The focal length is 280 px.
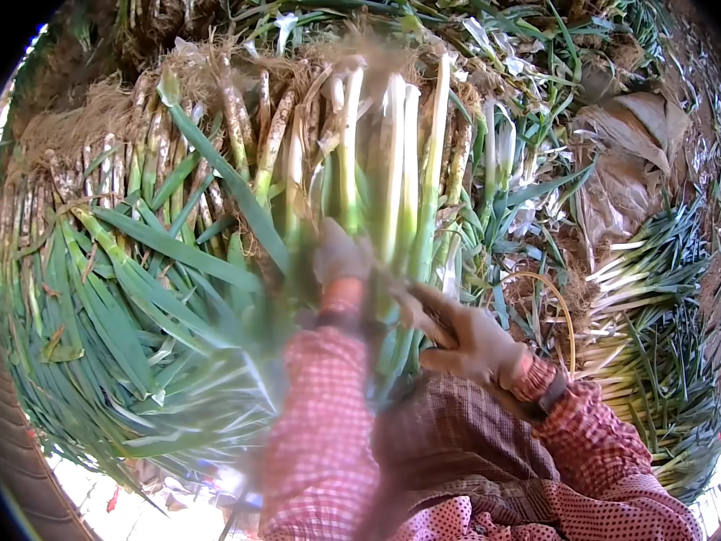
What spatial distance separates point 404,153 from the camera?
17.24 inches

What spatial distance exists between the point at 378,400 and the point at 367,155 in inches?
18.40

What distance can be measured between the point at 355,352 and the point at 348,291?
3.26 inches

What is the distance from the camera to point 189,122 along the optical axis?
369 mm

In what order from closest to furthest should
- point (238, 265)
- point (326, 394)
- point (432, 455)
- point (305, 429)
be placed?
point (305, 429) < point (326, 394) < point (432, 455) < point (238, 265)

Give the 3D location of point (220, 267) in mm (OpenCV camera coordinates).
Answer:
(-253, -9, 456)

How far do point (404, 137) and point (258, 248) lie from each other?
310 mm

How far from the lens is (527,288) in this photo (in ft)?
2.740

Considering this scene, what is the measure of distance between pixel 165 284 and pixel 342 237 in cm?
34.4

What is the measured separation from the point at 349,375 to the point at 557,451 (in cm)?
27.7

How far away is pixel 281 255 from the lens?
46.3cm

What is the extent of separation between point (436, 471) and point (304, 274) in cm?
40.4

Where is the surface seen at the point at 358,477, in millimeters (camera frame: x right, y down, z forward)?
(-5, 187, 201)

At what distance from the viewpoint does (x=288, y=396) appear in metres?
0.266

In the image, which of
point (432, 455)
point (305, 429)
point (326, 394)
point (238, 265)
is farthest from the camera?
point (238, 265)

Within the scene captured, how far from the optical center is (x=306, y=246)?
50.0 cm

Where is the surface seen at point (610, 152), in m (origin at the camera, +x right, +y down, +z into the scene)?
(0.888, -0.453, 0.622)

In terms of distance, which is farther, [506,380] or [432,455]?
[432,455]

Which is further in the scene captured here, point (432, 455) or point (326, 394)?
point (432, 455)

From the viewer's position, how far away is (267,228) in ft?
1.481

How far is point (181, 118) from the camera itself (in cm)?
36.3

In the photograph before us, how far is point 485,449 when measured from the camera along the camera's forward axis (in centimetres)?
32.7
